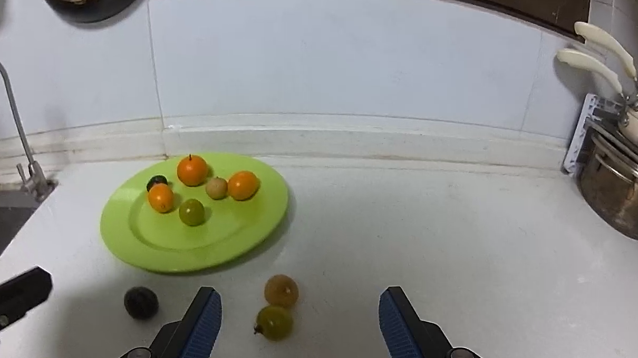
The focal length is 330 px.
- Does the green fruit at column 276, row 322 exceed the width that fits between gripper fingers opened to 16 millimeters? (Y/N)
- Y
- If you start at the green plate at column 253, row 233 and move toward the green fruit at column 276, row 322 in the picture, do you go down or up?
- down
- Left or right: which way does the dark fruit at column 141, row 301 travel to reach the green plate at column 253, row 233 in this shot?
- right
- In the wrist camera image, does the dark fruit at column 141, row 301 need to be moved right or left to be at the green fruit at column 276, row 322?
- right
